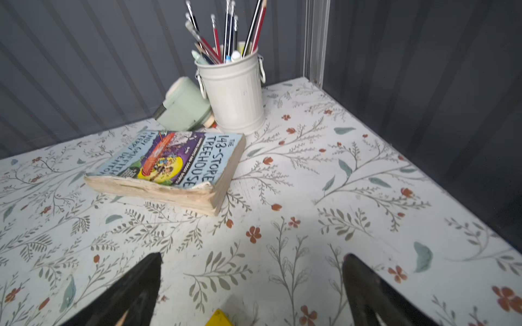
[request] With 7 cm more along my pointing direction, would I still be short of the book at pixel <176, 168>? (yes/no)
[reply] yes
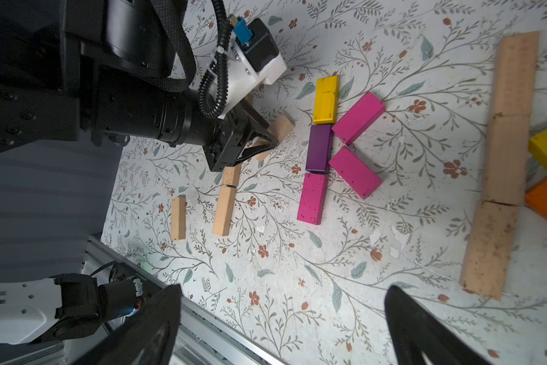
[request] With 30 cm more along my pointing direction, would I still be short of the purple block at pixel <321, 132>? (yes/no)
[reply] no
